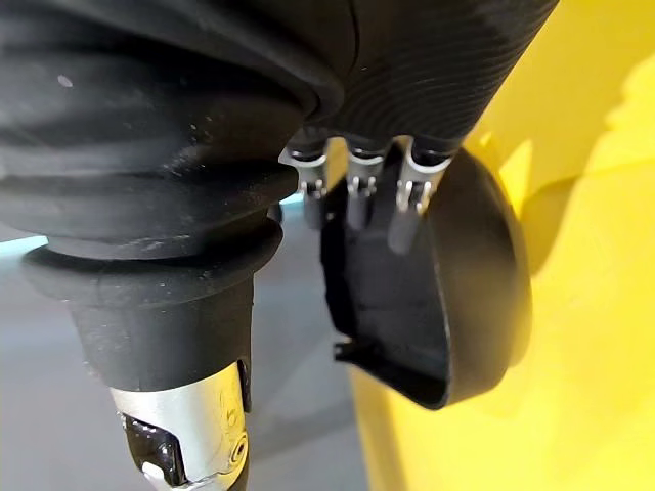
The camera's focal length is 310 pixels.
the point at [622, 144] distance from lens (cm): 14
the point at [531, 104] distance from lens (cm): 18
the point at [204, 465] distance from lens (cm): 8
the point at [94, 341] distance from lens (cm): 6
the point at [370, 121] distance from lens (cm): 9
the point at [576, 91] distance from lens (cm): 15
